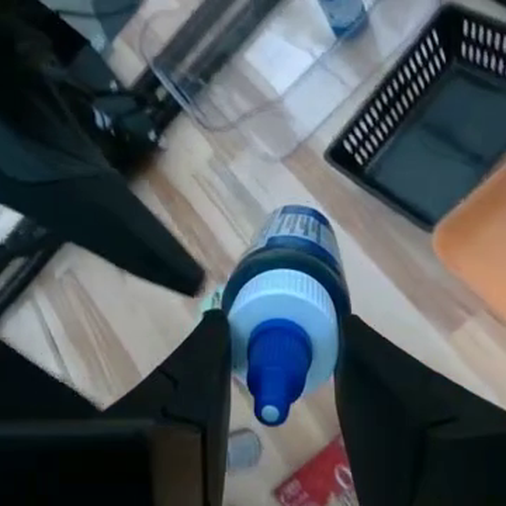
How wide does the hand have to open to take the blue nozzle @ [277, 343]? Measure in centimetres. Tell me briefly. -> Edge to edge, the blue nozzle @ [277, 343] spans 1.2 centimetres.
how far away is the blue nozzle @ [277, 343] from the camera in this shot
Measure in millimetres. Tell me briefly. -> The depth of the blue nozzle @ [277, 343] is 93 millimetres.
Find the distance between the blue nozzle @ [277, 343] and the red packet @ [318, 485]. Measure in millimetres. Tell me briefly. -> Taking depth into account, the blue nozzle @ [277, 343] and the red packet @ [318, 485] are 334 millimetres apart.
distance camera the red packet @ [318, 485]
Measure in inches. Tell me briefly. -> The red packet @ [318, 485] appears at a camera distance of 14.7 inches.
